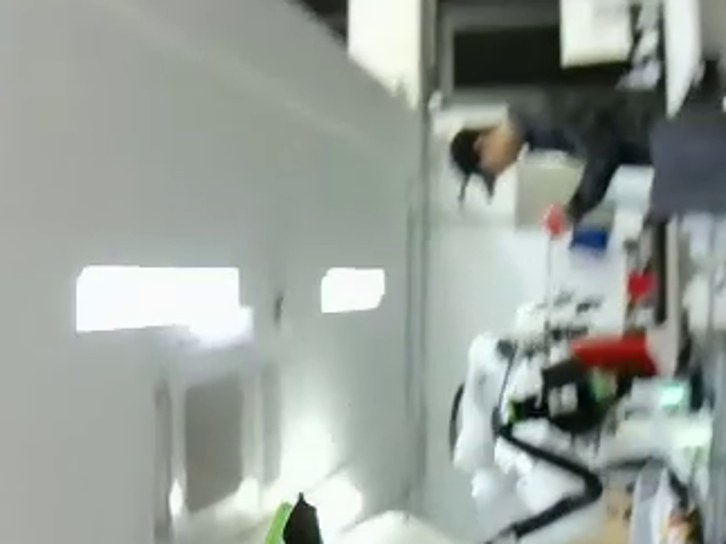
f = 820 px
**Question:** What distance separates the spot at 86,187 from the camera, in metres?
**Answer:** 2.57

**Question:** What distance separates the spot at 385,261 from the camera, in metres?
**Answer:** 5.47

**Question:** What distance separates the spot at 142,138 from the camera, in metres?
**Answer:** 2.87

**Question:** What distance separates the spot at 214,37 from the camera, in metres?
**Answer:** 3.39

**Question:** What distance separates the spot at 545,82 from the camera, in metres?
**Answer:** 6.35

